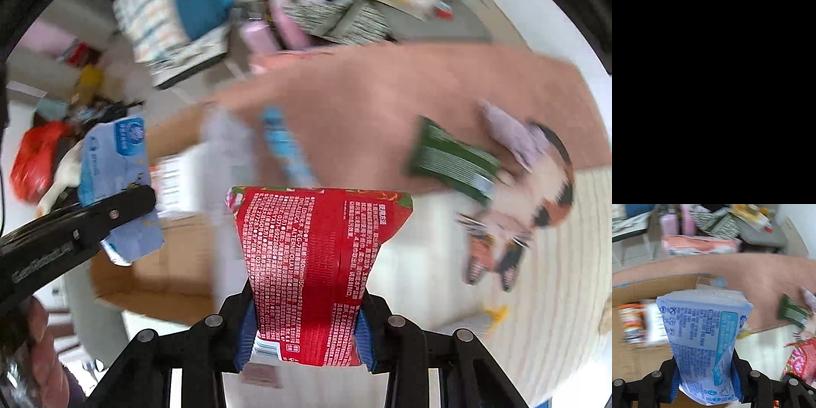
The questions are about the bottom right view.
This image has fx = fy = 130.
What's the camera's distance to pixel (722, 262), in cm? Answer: 37.5 centimetres
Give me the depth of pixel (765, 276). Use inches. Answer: 15.5 inches
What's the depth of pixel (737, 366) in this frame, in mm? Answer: 87 millimetres
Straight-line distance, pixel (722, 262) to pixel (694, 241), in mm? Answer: 541 millimetres
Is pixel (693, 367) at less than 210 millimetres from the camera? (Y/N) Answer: Y
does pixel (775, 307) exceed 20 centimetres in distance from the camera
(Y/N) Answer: Y
